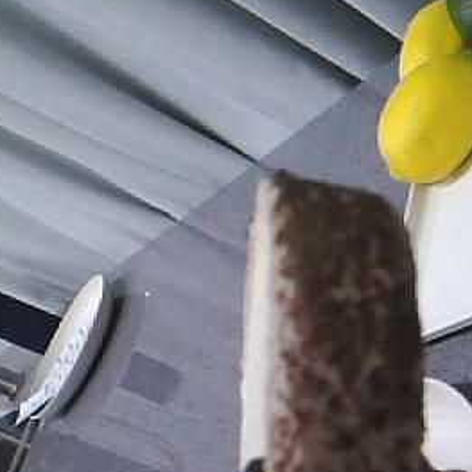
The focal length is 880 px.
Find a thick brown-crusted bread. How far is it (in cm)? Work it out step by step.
Position in the image: (334, 352)
Opposite edges: (268, 451), (419, 448)
Apparent span = √((419 − 268)² + (451 − 448)²) = 151 px
Actual span ≈ 1.5 cm
Distance from the camera = focal length × actual span ÷ apparent span = 880 × 1.5 ÷ 151 = 8.7 cm
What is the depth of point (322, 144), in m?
0.796
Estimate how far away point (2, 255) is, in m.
1.397
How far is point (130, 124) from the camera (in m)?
0.958
